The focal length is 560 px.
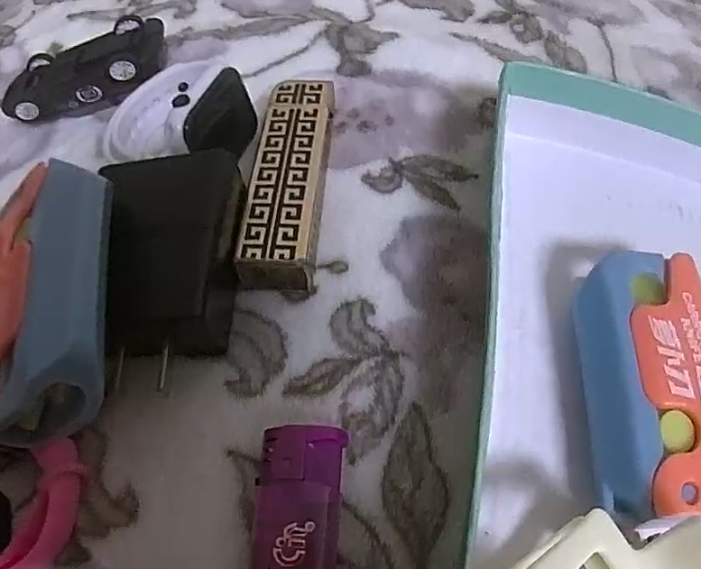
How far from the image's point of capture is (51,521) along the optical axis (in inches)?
4.41

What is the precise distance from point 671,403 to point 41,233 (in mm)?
146

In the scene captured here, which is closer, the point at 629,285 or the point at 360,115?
the point at 629,285

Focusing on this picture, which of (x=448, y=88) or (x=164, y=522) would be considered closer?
(x=164, y=522)

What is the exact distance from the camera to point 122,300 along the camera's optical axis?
0.418 feet

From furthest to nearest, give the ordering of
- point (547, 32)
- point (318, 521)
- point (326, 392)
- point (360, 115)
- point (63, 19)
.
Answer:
1. point (63, 19)
2. point (547, 32)
3. point (360, 115)
4. point (326, 392)
5. point (318, 521)

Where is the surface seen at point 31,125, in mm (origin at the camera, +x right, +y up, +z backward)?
(-133, 79, -210)

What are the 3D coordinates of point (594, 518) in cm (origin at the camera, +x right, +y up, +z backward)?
(5.0, -4.3, -9.6)

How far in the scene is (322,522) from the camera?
0.111 meters

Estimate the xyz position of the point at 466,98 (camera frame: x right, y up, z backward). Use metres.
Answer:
(0.043, 0.071, -0.196)

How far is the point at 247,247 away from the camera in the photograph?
148mm

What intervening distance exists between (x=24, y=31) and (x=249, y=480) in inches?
11.76

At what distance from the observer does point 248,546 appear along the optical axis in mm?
119

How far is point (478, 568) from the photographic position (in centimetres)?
11.2

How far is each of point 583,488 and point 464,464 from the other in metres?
0.031

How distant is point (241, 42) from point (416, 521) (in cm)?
19.3

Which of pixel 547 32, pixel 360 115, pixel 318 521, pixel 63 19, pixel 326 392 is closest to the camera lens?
pixel 318 521

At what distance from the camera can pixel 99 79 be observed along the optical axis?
7.46 inches

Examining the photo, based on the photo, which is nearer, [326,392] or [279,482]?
[279,482]

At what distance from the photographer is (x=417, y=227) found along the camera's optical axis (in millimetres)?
166

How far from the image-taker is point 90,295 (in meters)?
0.106

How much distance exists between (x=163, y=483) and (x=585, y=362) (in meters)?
0.110

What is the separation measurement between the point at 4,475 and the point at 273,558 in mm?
86
